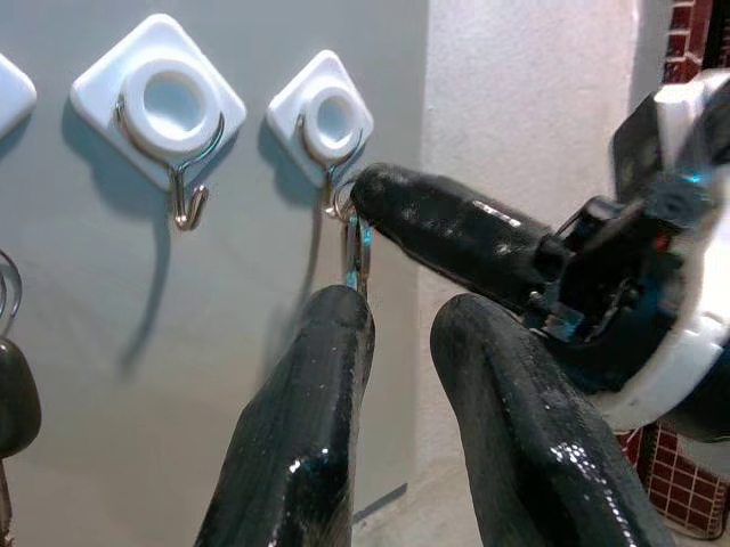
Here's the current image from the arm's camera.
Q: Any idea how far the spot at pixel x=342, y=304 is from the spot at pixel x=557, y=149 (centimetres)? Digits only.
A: 29.5
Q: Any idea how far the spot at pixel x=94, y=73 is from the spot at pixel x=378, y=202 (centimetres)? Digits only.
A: 9.4
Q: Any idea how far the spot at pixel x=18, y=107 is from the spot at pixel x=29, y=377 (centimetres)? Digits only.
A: 7.1
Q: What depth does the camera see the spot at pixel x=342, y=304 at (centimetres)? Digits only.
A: 8.9
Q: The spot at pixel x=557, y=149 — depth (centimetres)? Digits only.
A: 33.0
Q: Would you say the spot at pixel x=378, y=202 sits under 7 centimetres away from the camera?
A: No.
